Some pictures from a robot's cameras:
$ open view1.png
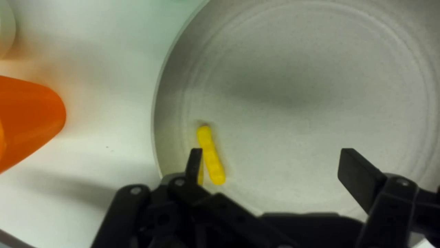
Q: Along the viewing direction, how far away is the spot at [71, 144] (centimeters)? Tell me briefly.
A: The camera is 22.8 cm from the spot at [71, 144].
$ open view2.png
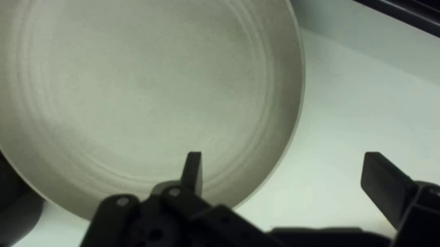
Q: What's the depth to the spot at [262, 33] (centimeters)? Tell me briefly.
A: About 22.5 cm.
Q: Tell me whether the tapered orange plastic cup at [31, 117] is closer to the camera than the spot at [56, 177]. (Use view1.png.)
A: yes
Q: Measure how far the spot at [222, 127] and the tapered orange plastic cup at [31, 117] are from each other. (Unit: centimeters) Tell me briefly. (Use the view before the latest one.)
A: It's about 14.3 cm.
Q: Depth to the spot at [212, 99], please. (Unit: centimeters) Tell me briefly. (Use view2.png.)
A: Somewhere near 24.9 cm.
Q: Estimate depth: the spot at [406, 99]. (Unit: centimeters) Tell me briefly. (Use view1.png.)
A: About 21.0 cm from the camera.
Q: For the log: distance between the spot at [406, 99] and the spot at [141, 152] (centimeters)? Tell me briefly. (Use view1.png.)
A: approx 23.1 cm
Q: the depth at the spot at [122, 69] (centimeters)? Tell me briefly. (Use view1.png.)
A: Maybe 21.7 cm.
